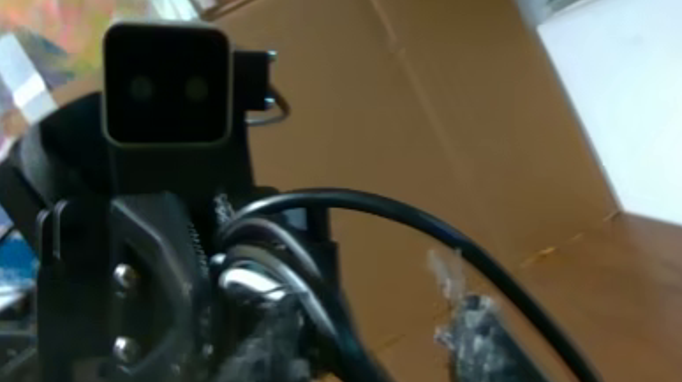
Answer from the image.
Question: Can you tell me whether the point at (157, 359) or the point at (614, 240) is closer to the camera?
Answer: The point at (157, 359)

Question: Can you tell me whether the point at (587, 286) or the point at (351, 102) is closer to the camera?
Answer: The point at (587, 286)

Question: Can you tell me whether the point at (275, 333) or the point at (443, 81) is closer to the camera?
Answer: The point at (275, 333)

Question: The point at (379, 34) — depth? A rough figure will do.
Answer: About 90cm

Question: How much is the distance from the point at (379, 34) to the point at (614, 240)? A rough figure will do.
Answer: About 49cm

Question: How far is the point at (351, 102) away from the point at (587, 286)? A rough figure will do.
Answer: About 44cm

